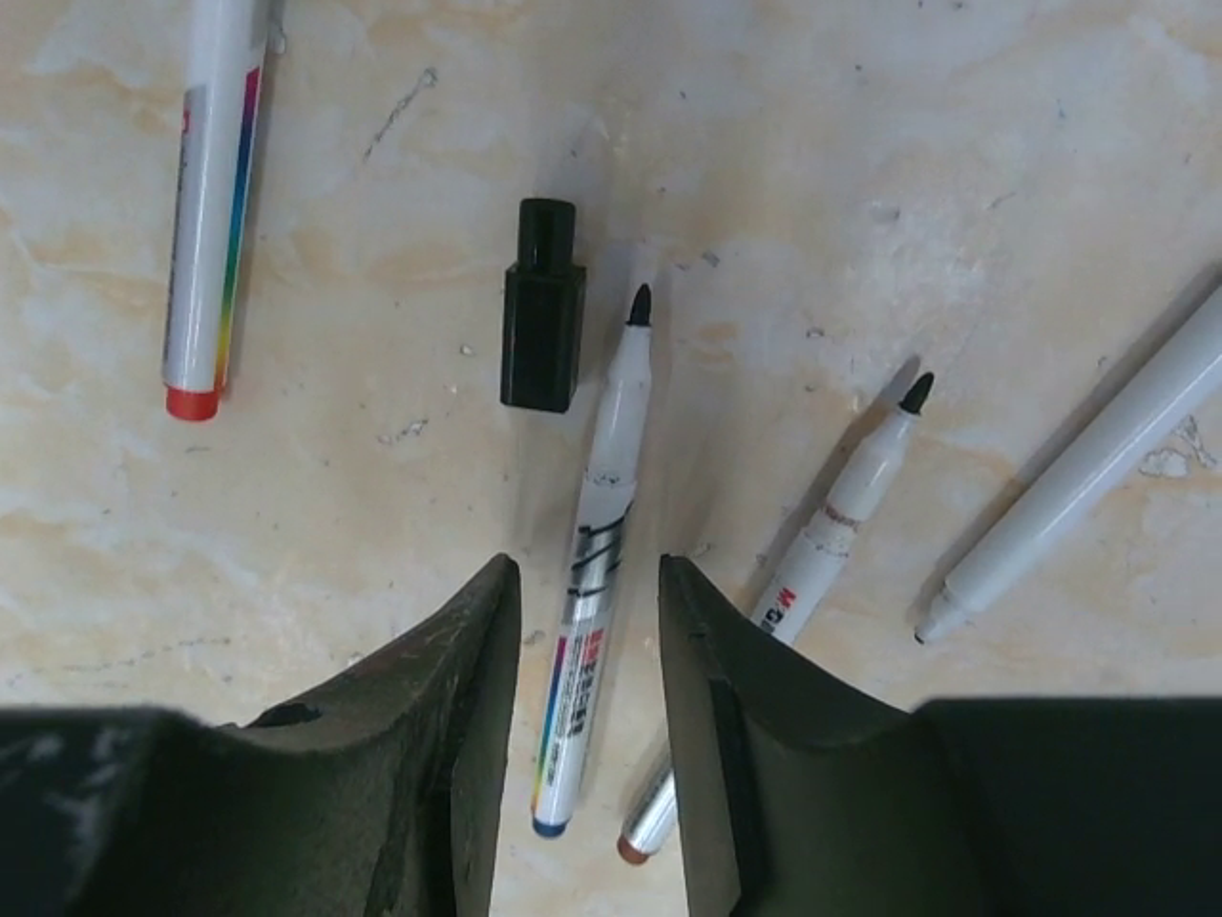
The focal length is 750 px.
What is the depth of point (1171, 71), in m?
0.106
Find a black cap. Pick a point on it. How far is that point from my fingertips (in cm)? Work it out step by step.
Where the fingertips would meet: at (592, 566), depth: about 14.9 cm
Black cap: at (545, 285), depth: about 11.9 cm
Forward = object depth - fingertip depth = 11.9 - 14.9 = -3.0 cm
Right of the fingertips: about -0.7 cm
Down from the fingertips: about -4.9 cm
Straight-line distance = sqrt(forward^2 + right^2 + down^2) = sqrt((-3.0)^2 + (-0.7)^2 + (-4.9)^2) = 5.8 cm
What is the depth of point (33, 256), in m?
0.137
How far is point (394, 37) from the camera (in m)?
0.115
